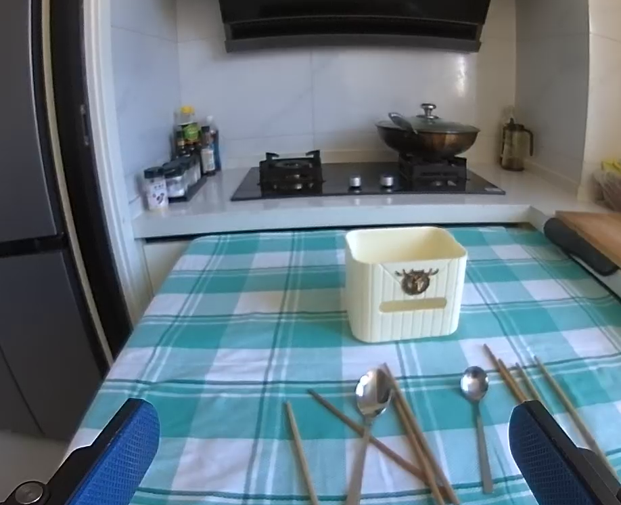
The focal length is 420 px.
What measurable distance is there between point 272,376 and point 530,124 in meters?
1.32

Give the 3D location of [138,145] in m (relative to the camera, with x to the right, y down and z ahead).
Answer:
(-0.468, -0.294, 1.044)

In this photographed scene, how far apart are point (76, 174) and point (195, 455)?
75.5 centimetres

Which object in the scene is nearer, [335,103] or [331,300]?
[331,300]

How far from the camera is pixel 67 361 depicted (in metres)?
1.07

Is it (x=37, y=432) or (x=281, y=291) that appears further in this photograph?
(x=37, y=432)

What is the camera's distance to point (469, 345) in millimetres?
551

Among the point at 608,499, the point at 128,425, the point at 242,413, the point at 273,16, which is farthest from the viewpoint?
the point at 273,16

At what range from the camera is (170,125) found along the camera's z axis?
1.30m

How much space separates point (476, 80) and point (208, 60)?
0.98 m

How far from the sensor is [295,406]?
46.3 cm

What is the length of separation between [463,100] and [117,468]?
5.256ft

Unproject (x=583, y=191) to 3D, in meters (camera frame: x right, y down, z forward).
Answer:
(0.803, -0.198, 1.040)

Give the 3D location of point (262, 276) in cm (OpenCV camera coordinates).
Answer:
(-9.0, 4.5, 78.5)

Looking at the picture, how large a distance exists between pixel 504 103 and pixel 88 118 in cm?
140.7

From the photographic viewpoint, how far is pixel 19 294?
99.8 centimetres

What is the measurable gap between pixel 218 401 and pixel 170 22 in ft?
4.21

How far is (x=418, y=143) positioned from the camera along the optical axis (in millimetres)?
1116

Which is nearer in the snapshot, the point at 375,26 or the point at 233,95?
the point at 375,26

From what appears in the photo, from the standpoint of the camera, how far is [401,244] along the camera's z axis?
64.1cm

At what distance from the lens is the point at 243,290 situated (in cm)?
73.6

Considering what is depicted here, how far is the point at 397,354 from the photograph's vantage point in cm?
54.6

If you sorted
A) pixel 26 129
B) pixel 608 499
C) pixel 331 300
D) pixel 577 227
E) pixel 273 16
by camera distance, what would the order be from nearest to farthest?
pixel 608 499, pixel 331 300, pixel 577 227, pixel 26 129, pixel 273 16
